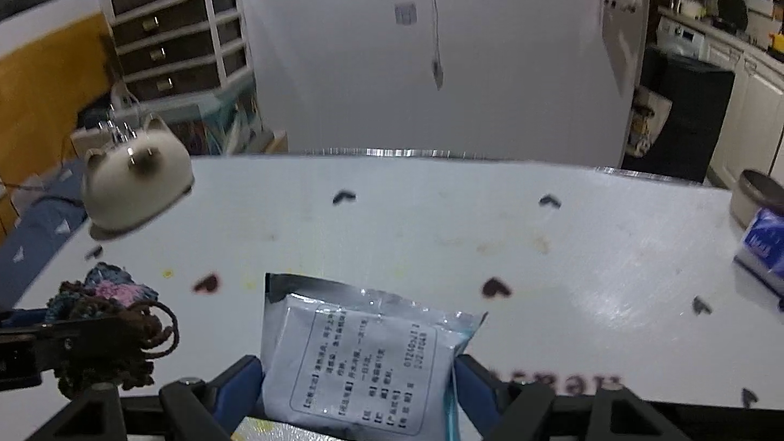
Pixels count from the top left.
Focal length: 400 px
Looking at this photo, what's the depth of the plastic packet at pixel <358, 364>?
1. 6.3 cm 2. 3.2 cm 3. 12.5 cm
3. 12.5 cm

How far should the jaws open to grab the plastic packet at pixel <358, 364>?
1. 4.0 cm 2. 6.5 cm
2. 6.5 cm

